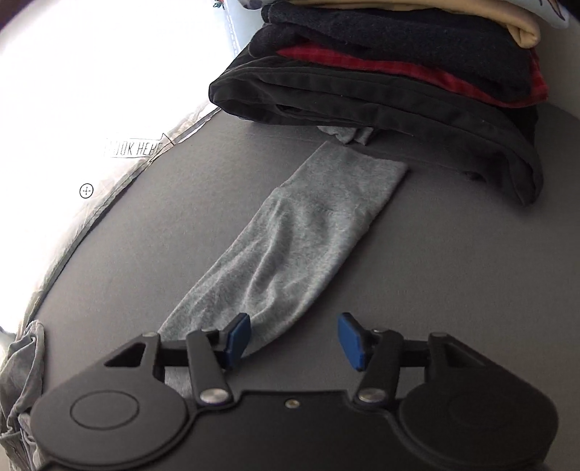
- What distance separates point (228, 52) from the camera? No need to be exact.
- 16 inches.
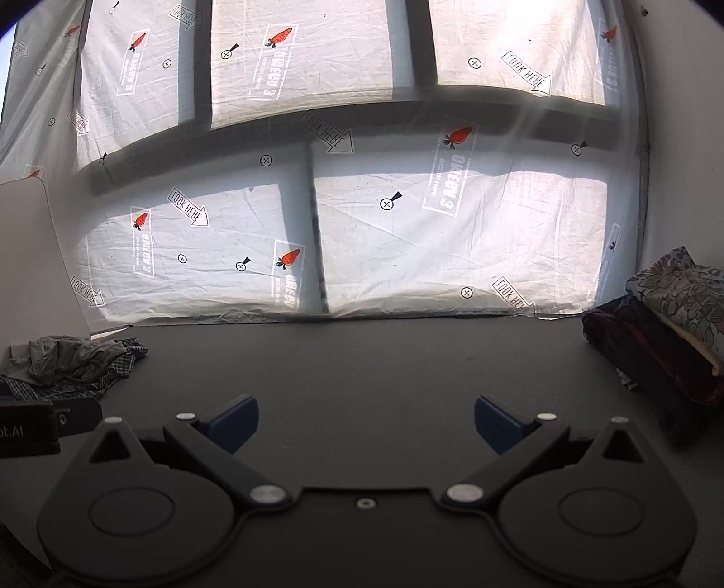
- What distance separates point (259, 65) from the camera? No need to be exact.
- 24 inches.
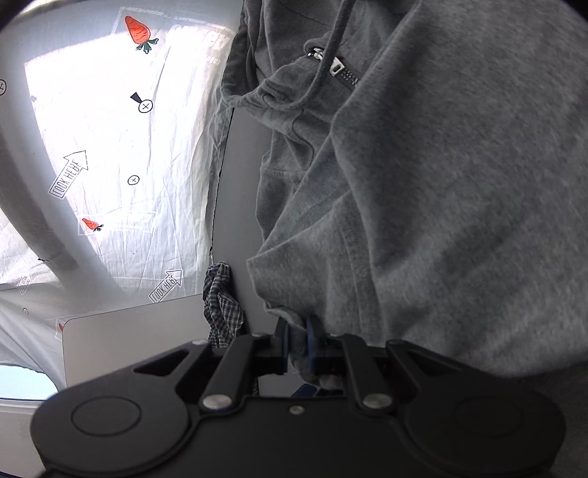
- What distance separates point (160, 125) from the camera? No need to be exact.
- 16 inches.
